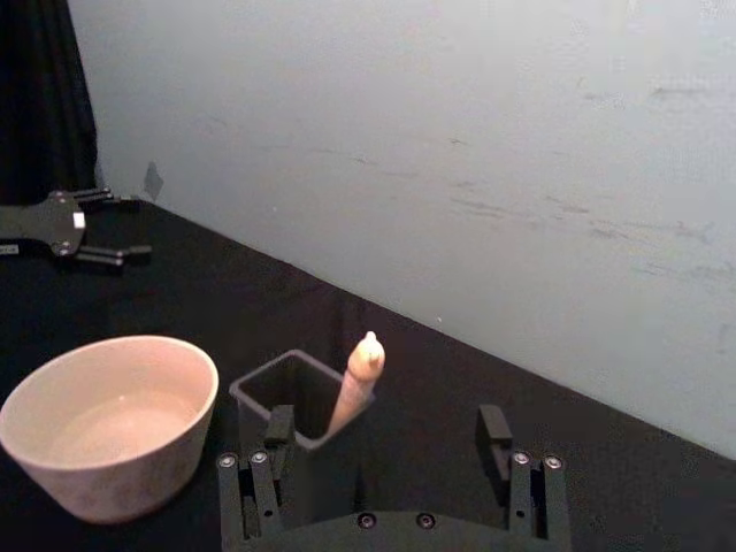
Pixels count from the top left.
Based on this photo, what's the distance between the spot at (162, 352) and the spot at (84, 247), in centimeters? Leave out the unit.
12.4

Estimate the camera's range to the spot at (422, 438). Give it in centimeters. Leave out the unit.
39.3

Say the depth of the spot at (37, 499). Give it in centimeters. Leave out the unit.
31.1

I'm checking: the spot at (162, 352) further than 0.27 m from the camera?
yes

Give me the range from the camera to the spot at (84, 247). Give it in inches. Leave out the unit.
15.4

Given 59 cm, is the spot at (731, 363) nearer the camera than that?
yes

